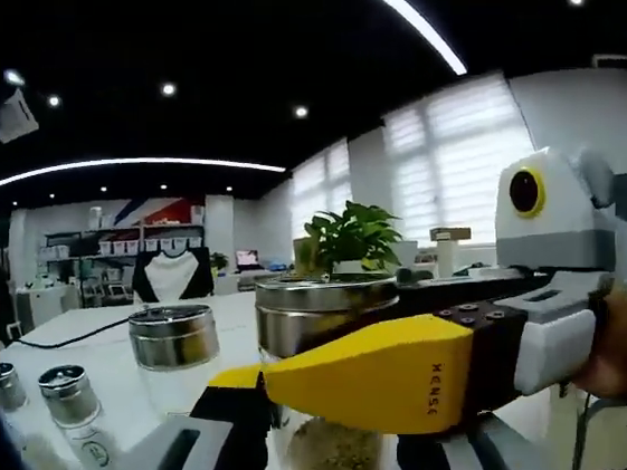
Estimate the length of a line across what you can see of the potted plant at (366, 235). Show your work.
Real span ≈ 39.0 cm
Edges: (309, 239), (400, 233)
Apparent span = √((400 − 309)² + (239 − 233)²) = 91 px
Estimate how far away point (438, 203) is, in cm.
221.7
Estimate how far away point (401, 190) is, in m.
2.540
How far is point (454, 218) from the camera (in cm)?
210.6
